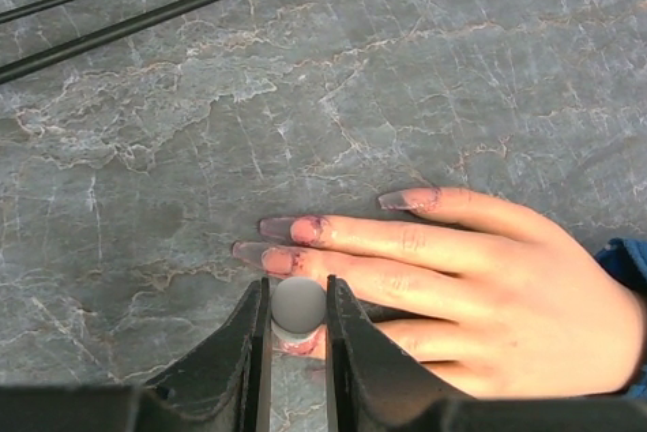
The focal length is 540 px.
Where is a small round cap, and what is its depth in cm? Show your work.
Pixel: (297, 296)
Opposite edges: (298, 277), (298, 342)
Apparent size = 342 − 277 = 65 px
Actual size ≈ 1.7 cm
Depth = focal length × actual size / apparent size = 540 × 1.7 / 65 = 14.1 cm
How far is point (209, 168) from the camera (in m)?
0.202
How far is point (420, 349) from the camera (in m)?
0.204
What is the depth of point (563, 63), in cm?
31.3
